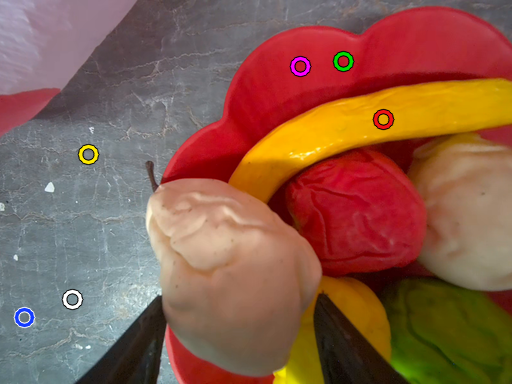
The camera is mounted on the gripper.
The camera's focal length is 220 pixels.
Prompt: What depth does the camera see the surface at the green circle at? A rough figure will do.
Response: 13 cm

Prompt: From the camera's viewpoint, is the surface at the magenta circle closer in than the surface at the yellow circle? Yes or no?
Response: yes

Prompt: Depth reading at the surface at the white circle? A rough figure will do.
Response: 17 cm

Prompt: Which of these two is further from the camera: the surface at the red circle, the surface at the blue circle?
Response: the surface at the blue circle

